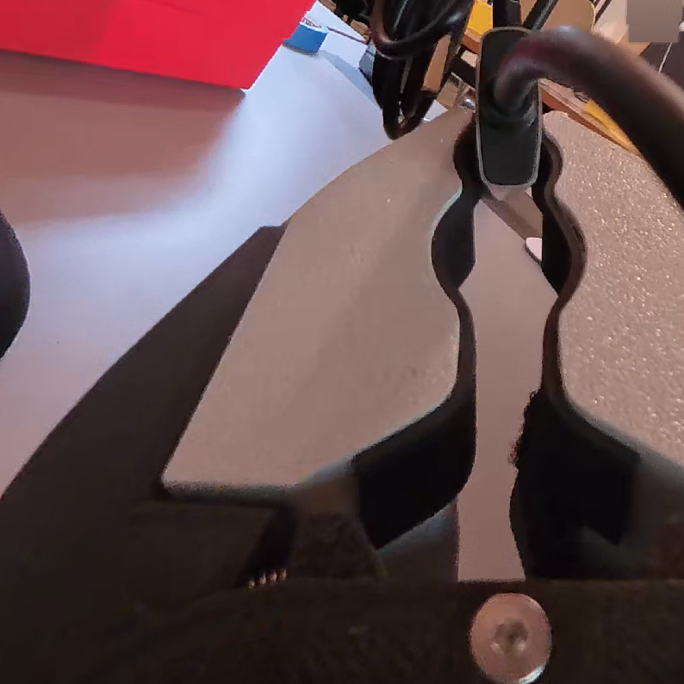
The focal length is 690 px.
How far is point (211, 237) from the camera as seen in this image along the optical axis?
348mm

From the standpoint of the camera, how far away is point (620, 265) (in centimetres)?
8.4

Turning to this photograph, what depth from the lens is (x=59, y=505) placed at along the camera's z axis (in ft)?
0.25

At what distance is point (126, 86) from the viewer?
0.43m

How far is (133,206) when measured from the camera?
0.34 meters

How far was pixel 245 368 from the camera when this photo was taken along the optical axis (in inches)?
3.25

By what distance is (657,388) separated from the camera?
71mm
